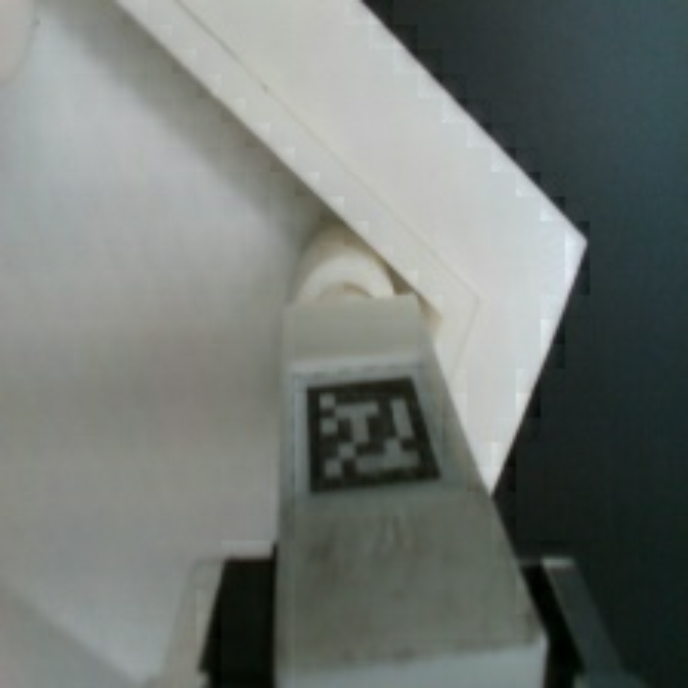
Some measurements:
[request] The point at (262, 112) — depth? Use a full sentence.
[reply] In camera coordinates, the point at (262, 112) has a depth of 0.118 meters.
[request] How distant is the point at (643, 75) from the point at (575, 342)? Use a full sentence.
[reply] The straight-line distance between the point at (575, 342) and the point at (643, 75) is 0.050 meters.
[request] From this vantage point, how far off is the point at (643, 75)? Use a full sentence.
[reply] The point at (643, 75) has a depth from the camera of 0.148 meters.
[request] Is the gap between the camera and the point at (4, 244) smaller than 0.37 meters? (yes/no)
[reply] yes
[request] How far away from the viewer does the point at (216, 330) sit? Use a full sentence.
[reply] Along the camera's viewing axis, the point at (216, 330) is 0.154 meters out.
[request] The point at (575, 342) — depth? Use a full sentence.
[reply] Relative to the camera, the point at (575, 342) sits at a depth of 0.161 meters.
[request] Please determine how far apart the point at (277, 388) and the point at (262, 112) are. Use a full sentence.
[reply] The Euclidean distance from the point at (277, 388) to the point at (262, 112) measures 0.056 meters.
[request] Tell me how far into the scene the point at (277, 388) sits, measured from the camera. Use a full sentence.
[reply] In this image, the depth of the point at (277, 388) is roughly 0.157 meters.
